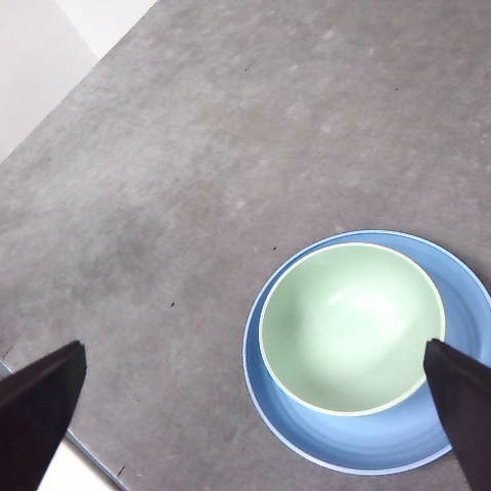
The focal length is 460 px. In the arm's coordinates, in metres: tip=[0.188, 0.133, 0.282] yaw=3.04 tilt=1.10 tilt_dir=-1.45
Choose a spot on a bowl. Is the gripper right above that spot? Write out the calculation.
Bowl: pixel (352, 328)
Where the gripper would land: below the picture
Offset right in the picture ≈ -0.016 m
Offset up in the picture ≈ 0.137 m
Picture right, in the arm's axes = (cos(yaw), sin(yaw)) = (cos(3.04), sin(3.04)) = (-0.995, 0.101)
Picture up, in the arm's axes = (-sin(yaw), cos(yaw)) = (-0.101, -0.995)
Move = offset right × picture right + offset up × picture up = -0.016 × (-0.995, 0.101) + 0.137 × (-0.101, -0.995) = (0.002, -0.138) m
Goal = tip + move = (0.188, 0.133) + (0.002, -0.138) = (0.190, -0.005) m
Distance to move = √(0.002² + (-0.138)²) = 0.138 m
Lined up (within 0.02 m)? 0.138 ≥ 0.02, so no
